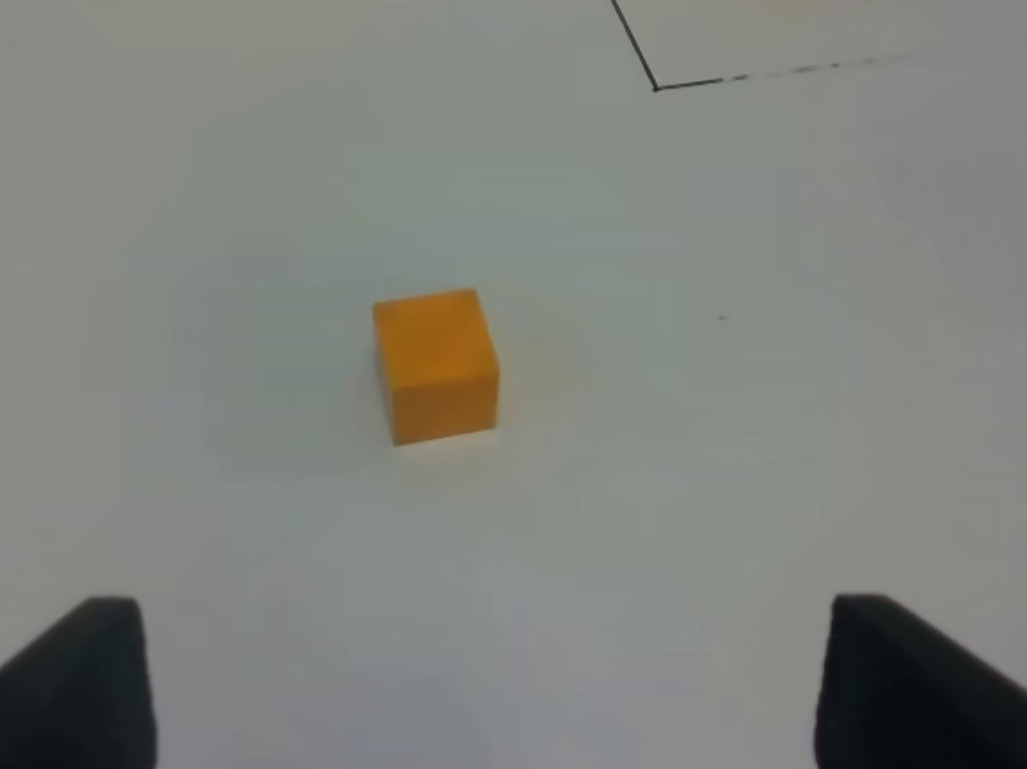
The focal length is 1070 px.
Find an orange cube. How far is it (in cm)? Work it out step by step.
Location: (436, 348)
Edge pixels: (428, 296), (451, 434)
Apparent size = √((451 − 428)² + (434 − 296)²) = 140 px
Actual size ≈ 5.3 cm
Distance from the camera = focal length × actual size / apparent size = 1070 × 5.3 / 140 = 40.5 cm
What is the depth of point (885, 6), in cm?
58.0
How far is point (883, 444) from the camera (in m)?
0.411
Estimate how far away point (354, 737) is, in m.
0.341
